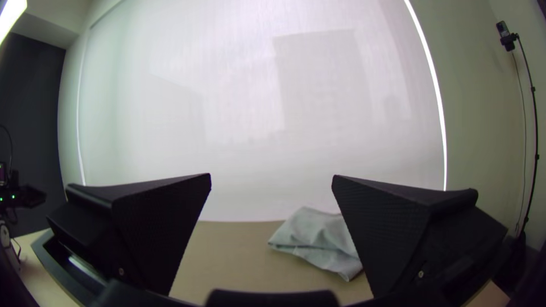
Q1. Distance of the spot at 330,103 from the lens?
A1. 0.580 m.

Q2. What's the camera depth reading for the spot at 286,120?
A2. 0.597 m.

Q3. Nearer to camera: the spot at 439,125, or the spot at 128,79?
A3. The spot at 439,125.

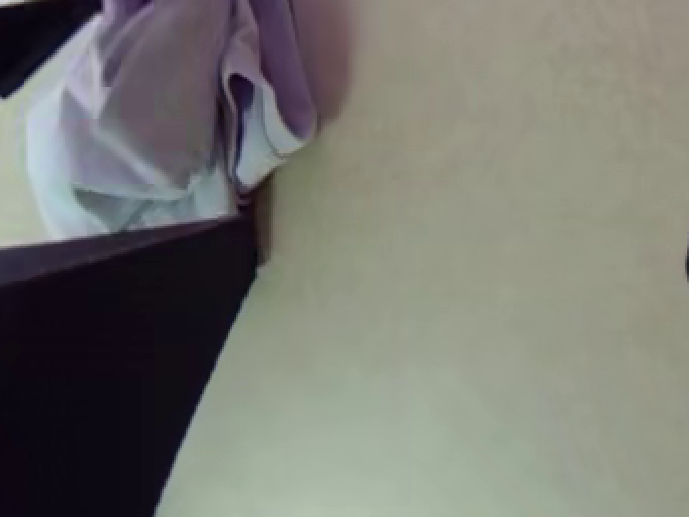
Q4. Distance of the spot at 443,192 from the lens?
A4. 0.298 m.

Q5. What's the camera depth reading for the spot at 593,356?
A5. 0.255 m.

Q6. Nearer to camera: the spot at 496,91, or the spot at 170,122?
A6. The spot at 496,91.

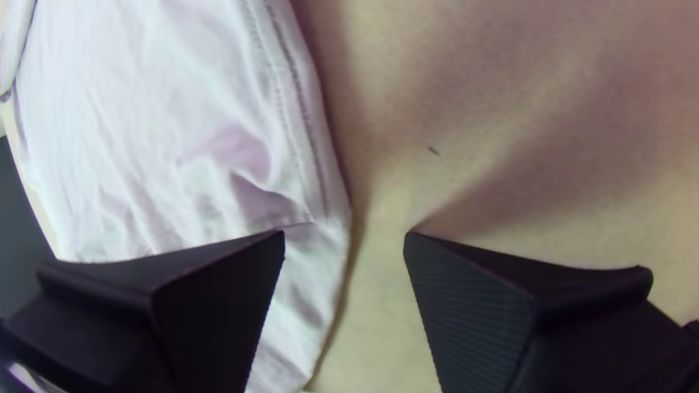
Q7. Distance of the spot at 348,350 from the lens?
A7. 0.166 m.

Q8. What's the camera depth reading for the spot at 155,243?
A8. 0.178 m.

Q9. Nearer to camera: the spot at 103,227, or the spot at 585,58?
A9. The spot at 585,58.

